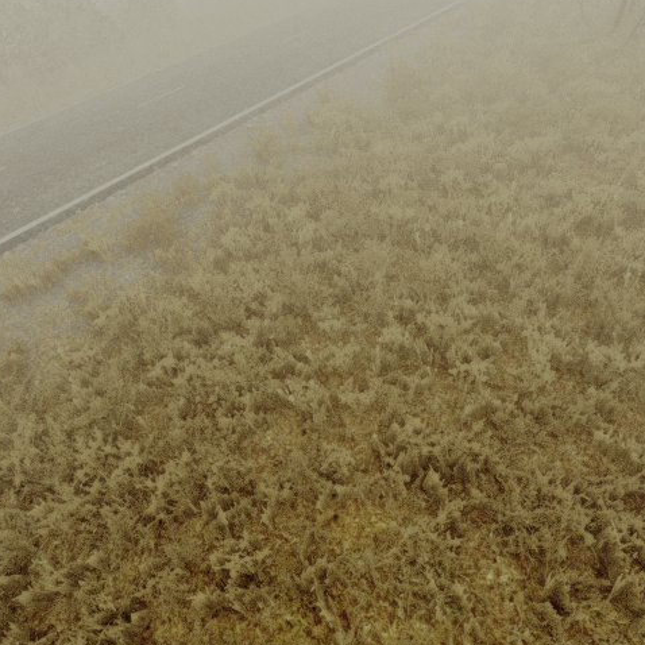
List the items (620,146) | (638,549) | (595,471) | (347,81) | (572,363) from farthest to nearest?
(347,81) → (620,146) → (572,363) → (595,471) → (638,549)

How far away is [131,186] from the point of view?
9.30 metres

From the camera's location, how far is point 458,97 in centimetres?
965

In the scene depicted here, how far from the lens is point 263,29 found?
58.9 ft

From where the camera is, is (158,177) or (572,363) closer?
(572,363)

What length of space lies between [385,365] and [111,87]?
54.7 ft

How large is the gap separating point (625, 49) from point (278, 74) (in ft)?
28.4

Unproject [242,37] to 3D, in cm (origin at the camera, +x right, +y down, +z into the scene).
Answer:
(-335, -1166, 1754)

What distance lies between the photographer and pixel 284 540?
13.0ft

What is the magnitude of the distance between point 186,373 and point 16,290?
14.0 ft

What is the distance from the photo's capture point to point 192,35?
61.4 feet

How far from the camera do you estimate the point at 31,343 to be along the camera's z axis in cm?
607

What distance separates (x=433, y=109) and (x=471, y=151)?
2.95 m

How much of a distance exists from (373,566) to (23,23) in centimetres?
2239

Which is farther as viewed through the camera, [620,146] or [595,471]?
[620,146]

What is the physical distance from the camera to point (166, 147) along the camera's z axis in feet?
33.5

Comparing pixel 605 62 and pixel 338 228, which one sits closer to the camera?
pixel 338 228

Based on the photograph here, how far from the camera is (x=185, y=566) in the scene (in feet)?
12.7

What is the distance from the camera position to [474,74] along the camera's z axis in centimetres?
1160

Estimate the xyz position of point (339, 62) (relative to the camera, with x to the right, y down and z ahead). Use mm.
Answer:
(448, -7812, 13133)

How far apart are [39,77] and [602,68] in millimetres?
19112

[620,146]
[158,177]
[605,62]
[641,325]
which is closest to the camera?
[641,325]

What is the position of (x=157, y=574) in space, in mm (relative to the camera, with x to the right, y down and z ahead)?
(-1492, 2254, 3742)
